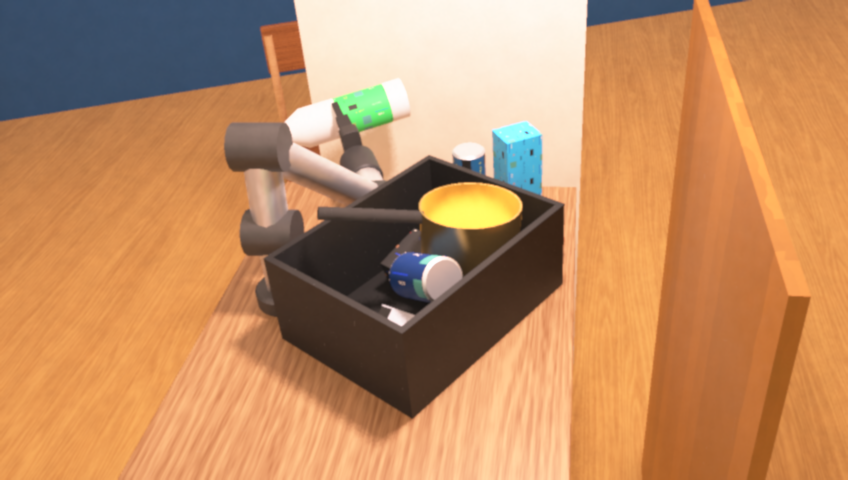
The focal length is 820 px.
> How far away from the viewer does the pot near (453, 212) sit?
[A] 3.03m [B] 1.44m
B
> Which object has the greater depth, the can near (423, 275) or the spot at (251, 299)?
[A] the spot at (251, 299) [B] the can near (423, 275)
A
> Depth to the bottle near (357, 109), please.
[A] 2.93m [B] 1.77m
B
> Which has the larger distance to the camera, the spot at (355, 110) or the spot at (583, 328)?
[A] the spot at (355, 110) [B] the spot at (583, 328)
B
